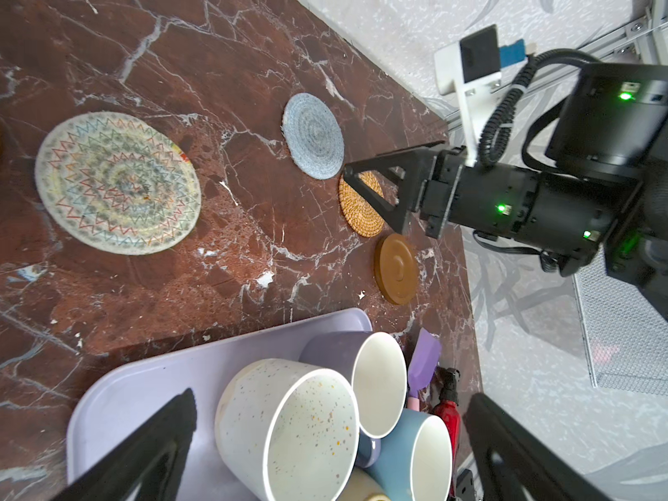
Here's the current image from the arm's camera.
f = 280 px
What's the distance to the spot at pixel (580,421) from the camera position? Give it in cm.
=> Looks like 59.5 cm.
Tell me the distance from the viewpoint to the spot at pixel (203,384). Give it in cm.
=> 23.9 cm from the camera.
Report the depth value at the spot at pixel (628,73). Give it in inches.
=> It's roughly 6.6 in from the lens.
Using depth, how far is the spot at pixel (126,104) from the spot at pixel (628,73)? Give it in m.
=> ~0.352 m
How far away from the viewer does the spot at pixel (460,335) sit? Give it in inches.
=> The spot at pixel (460,335) sits about 24.3 in away.
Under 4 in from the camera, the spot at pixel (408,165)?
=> No
